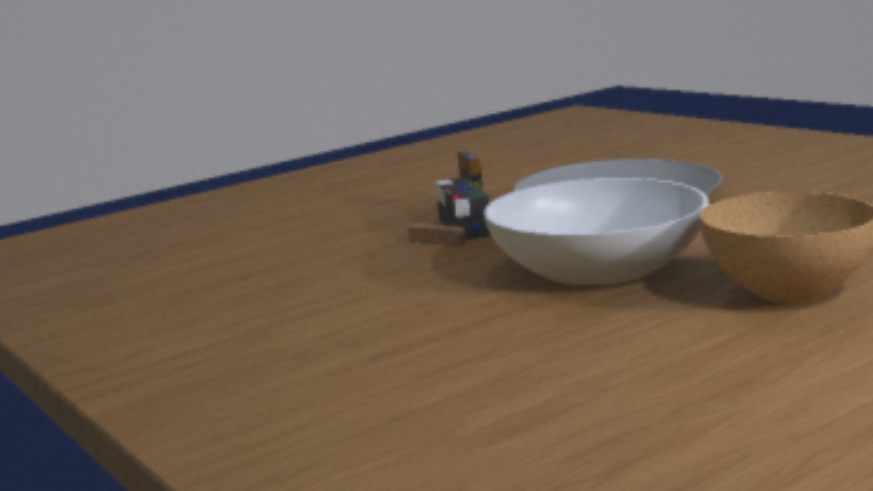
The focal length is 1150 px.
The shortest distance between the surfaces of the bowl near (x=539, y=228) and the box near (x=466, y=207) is 5.3 cm.
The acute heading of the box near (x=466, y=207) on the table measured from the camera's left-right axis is 78°.
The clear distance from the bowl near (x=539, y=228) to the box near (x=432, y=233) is 6.0 cm.
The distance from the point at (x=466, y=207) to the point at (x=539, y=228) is 8.1 cm.
